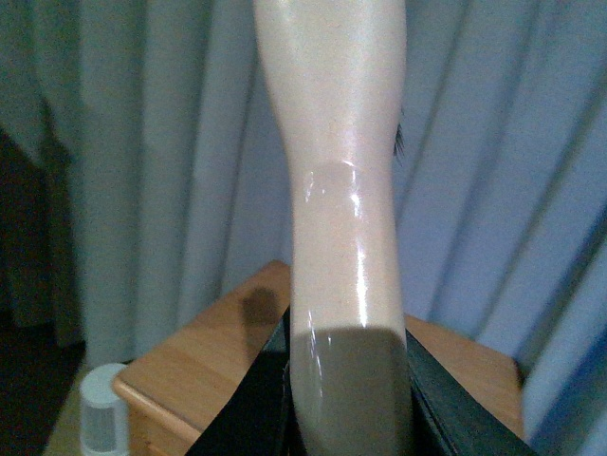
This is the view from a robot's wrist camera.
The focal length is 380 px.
Operator: I'd like the distance from the camera to pixel (197,420). Roughly is fine.
Robot: 0.46 m
Operator: Which is nearer to the camera, would you say: pixel (541,249) or pixel (365,440)?
Robot: pixel (365,440)
Operator: Depth to the brush at pixel (337,190), please. Roughly is fine.
Robot: 0.08 m
Operator: Please tell me the depth of pixel (357,368) as seen from the camera. Roughly is fine.
Robot: 0.07 m
Operator: Give me the range from the camera to pixel (460,397). Roughly is fine.
Robot: 0.07 m
Operator: Find the depth of pixel (305,206). Roughly is fine.
Robot: 0.08 m
Operator: Tell me how far into the scene pixel (583,155) sits, measured from the camera. Roughly is fine.
Robot: 0.49 m
Operator: The brush at pixel (337,190) from pixel (583,155), distance? Roughly is fine.
Robot: 0.56 m
